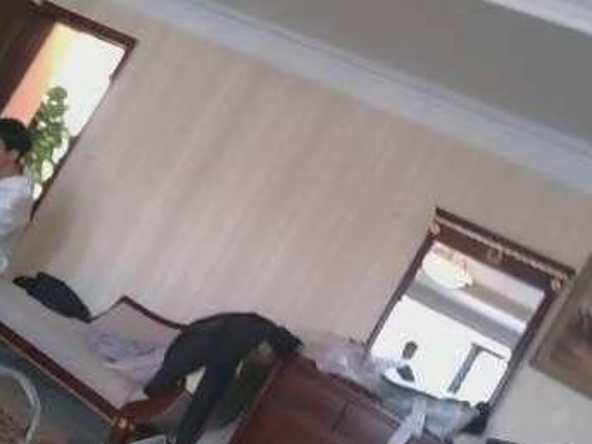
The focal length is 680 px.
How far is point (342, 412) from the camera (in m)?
3.030
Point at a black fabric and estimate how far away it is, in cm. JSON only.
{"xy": [47, 289], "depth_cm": 400.1}
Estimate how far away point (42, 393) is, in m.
3.594
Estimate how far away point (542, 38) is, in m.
2.748
